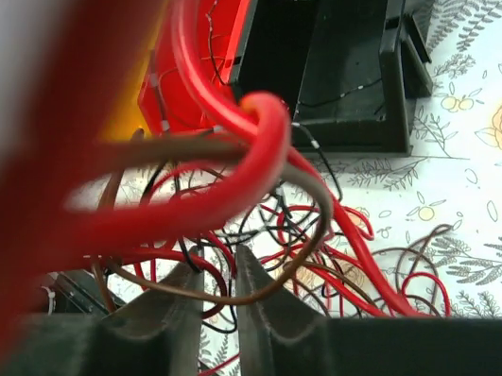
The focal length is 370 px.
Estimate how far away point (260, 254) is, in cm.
31.1
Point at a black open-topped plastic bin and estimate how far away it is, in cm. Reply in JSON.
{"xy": [333, 44], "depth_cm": 31.7}
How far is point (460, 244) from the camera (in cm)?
21.8
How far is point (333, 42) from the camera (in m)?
0.318
